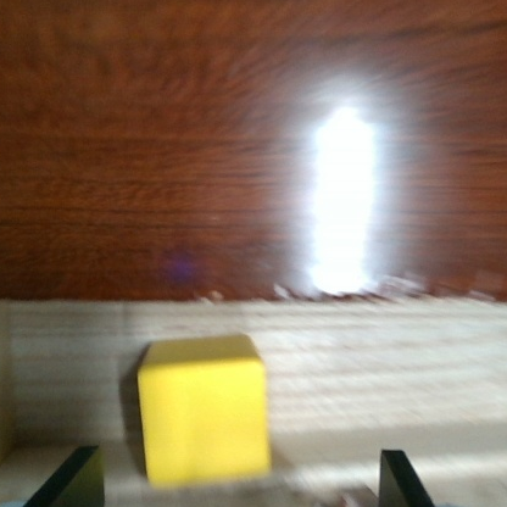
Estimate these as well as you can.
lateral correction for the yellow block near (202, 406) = Left
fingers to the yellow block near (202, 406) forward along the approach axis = 2.6cm
